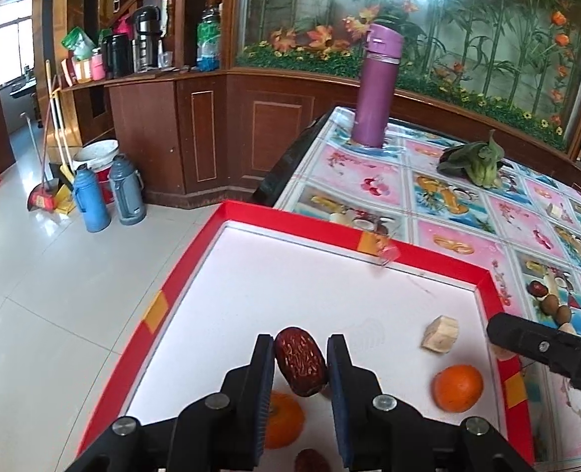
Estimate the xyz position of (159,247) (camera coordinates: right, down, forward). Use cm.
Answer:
(-61.9, 4.4, 136.1)

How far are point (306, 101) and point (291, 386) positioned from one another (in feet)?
4.45

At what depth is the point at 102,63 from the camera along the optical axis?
1128 millimetres

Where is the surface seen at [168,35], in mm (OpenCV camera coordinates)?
(-635, -1068, 1266)

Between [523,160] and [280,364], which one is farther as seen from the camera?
[523,160]

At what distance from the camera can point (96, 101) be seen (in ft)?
5.06

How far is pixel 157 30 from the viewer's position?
4.208 ft

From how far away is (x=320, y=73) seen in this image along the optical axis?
123.7cm

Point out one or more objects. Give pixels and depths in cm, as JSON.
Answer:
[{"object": "red-rimmed white tray", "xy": [181, 283], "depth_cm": 20.9}, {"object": "wrinkled red date", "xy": [300, 360], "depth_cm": 10.7}]

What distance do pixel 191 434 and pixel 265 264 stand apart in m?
0.20

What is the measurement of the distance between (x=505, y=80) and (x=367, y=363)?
1.56 metres

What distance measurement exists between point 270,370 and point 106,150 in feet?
5.89

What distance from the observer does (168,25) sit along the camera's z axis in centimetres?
125.0

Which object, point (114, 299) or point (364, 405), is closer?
point (364, 405)

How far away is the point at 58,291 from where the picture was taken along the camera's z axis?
108.8 centimetres

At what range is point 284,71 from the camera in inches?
48.52

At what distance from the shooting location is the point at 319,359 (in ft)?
0.36

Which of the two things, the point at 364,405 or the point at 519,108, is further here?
the point at 519,108
